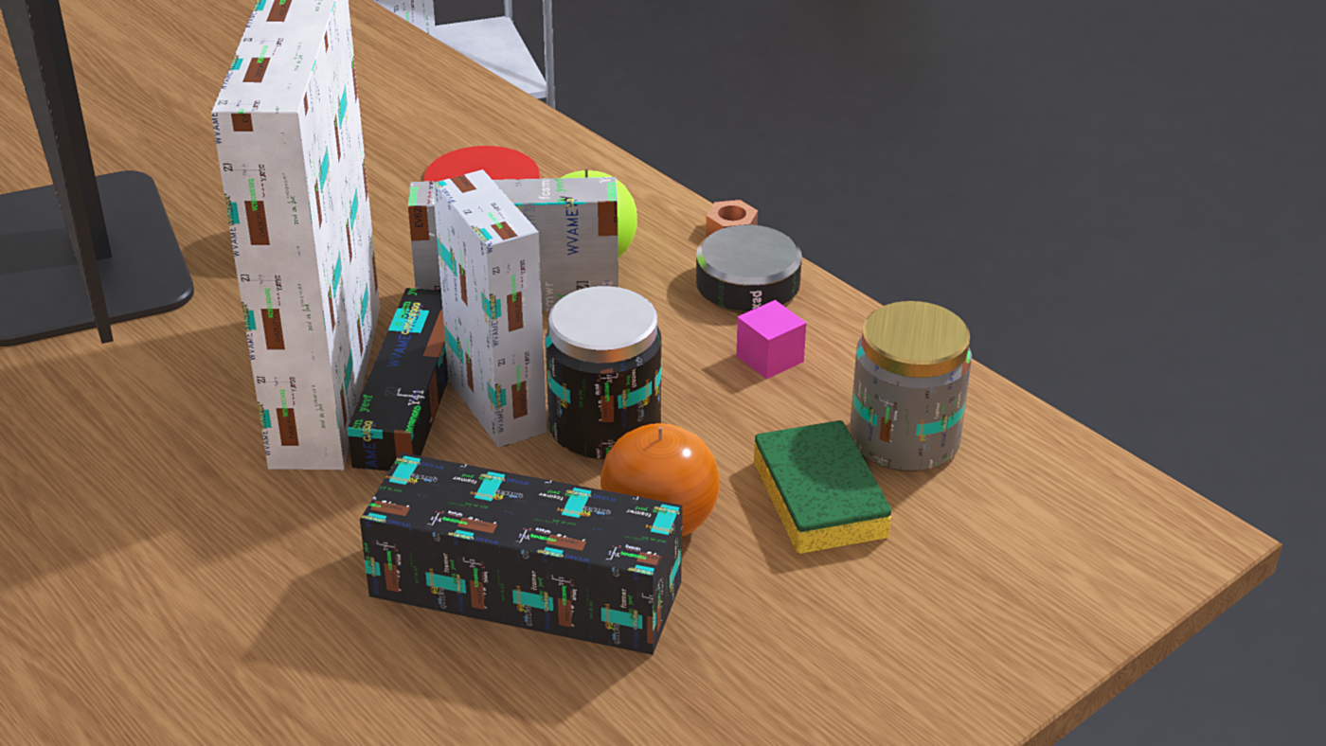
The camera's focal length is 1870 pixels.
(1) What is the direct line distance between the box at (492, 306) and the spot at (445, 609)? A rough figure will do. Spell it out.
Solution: twenty-one centimetres
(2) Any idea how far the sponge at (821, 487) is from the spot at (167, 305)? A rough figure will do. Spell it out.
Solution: fifty-six centimetres
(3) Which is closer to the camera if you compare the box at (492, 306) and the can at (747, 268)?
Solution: the box
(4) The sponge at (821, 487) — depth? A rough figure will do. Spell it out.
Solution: one hundred twenty-nine centimetres
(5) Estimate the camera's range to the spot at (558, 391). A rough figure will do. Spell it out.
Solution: one hundred thirty-two centimetres
